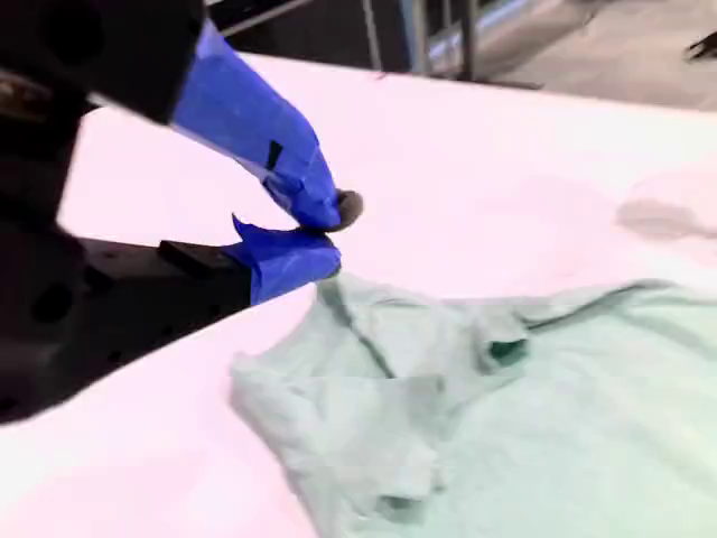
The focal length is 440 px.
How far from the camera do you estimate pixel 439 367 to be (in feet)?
0.724

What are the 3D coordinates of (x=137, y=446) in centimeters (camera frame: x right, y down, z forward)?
(-12.7, 9.7, 24.7)

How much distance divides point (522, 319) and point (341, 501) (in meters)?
0.122

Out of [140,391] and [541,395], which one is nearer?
[541,395]

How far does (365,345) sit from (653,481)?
0.457ft

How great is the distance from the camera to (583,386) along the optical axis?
7.66 inches

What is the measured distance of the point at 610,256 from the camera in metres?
0.239

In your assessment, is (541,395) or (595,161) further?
(595,161)

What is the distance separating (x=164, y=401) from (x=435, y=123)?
12.33 inches

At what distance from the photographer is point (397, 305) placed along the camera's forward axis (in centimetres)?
25.4

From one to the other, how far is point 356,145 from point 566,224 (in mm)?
218

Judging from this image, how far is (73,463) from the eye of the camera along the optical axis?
0.251 meters

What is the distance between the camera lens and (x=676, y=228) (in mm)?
239

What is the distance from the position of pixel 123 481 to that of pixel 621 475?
0.238 metres

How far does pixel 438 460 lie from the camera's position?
0.189 metres

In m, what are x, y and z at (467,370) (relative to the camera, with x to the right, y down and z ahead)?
(0.052, 0.047, 0.215)

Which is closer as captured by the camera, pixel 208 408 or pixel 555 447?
pixel 555 447

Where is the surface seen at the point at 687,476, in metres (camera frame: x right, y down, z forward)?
(0.119, 0.074, 0.160)

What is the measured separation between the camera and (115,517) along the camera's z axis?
0.721 ft

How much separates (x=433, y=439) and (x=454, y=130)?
276 millimetres

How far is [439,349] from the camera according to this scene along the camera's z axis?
0.228 metres
